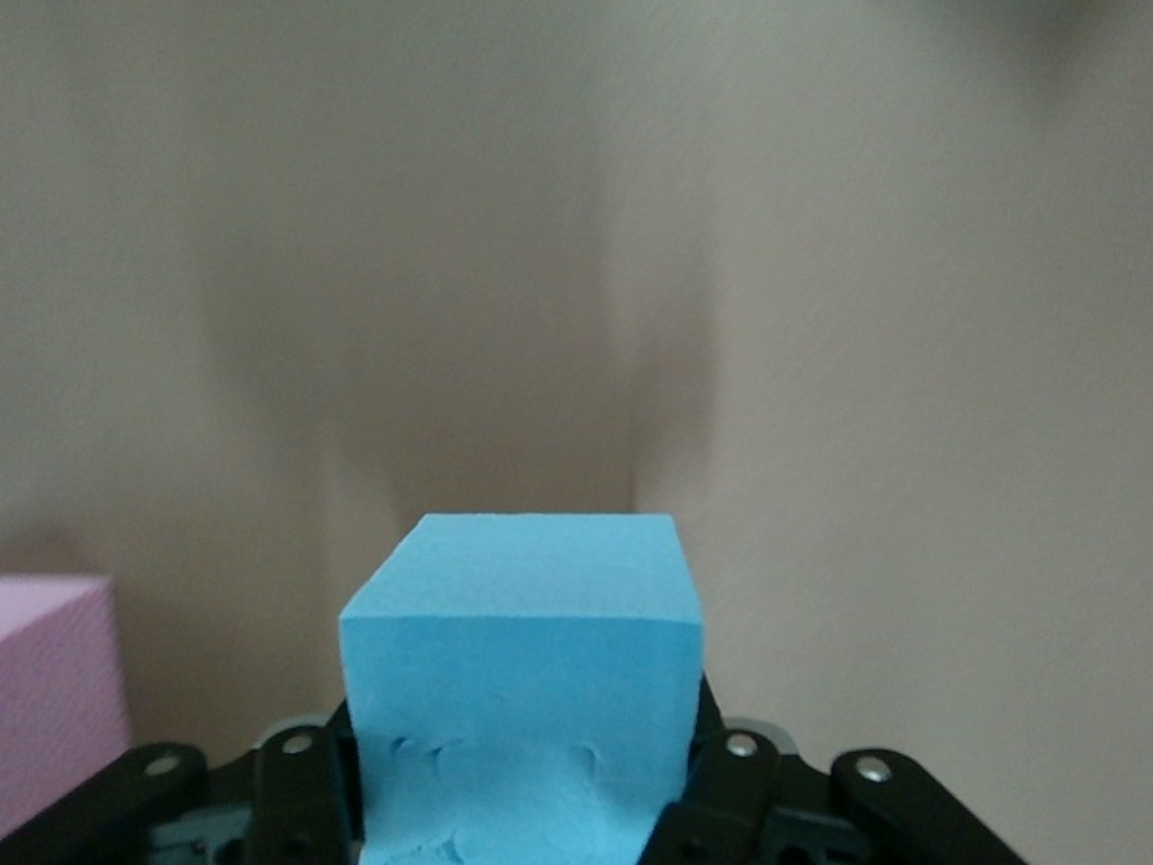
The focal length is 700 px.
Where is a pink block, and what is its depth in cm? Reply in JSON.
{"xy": [62, 683], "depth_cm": 20.0}
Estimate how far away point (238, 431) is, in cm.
20.8
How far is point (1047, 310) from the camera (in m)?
0.196
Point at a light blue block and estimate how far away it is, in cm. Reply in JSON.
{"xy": [523, 649], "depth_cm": 11.3}
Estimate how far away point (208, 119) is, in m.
0.192
